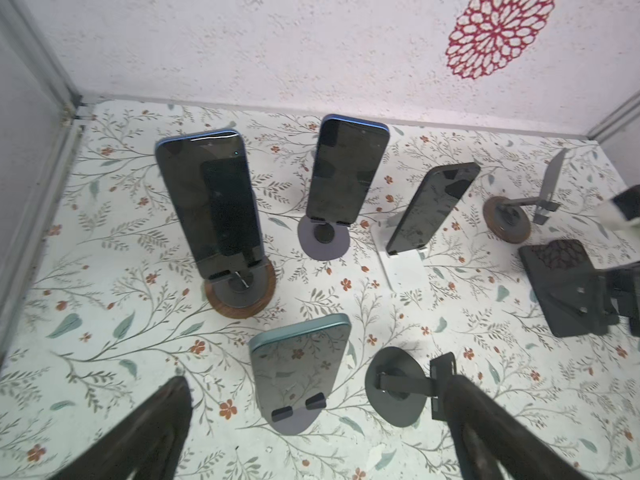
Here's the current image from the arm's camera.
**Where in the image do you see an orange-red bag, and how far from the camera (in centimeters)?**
Orange-red bag not visible.

**Distance of the spot at [521, 48] relative to the teal-edged phone @ [299, 365]? Use centimeters.**
65.4 centimeters.

**Give the depth of the spot at [301, 163] relative to the camera. Use centimeters.**
47.6 centimeters.

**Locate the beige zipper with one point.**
Not in this picture.

